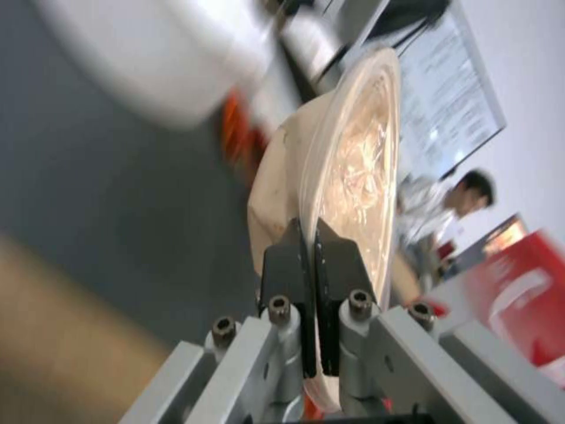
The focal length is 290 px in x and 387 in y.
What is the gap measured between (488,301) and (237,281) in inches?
18.59

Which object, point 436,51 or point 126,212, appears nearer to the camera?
point 126,212

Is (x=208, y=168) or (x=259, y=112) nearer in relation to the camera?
(x=208, y=168)

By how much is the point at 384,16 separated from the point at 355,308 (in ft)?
4.26

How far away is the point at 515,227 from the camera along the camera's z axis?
1.43m

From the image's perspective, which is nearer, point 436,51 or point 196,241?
point 196,241

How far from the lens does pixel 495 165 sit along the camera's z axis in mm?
2891

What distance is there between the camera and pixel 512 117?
2.68 metres

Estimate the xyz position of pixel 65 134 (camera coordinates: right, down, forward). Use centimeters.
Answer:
(-15.0, -4.1, 19.6)

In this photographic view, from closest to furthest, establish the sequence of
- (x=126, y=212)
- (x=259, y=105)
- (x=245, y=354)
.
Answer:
1. (x=245, y=354)
2. (x=126, y=212)
3. (x=259, y=105)

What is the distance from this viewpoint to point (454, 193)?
1.98m

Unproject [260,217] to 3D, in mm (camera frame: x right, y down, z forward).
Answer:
(-13, 1, 173)

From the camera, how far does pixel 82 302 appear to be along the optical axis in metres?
0.16

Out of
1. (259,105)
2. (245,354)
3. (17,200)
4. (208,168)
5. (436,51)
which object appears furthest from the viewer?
(436,51)

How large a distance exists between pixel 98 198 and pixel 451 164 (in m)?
3.27

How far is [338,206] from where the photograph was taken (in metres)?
0.19

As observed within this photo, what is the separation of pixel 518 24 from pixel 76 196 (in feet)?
10.60

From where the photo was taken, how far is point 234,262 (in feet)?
0.91

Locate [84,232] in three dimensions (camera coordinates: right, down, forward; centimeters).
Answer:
(-12.4, 0.9, 17.8)

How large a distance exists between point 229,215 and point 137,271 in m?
0.12

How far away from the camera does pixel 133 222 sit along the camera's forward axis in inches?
8.24

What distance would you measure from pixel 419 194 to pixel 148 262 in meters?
2.05

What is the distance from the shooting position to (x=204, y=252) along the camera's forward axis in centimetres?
25.3
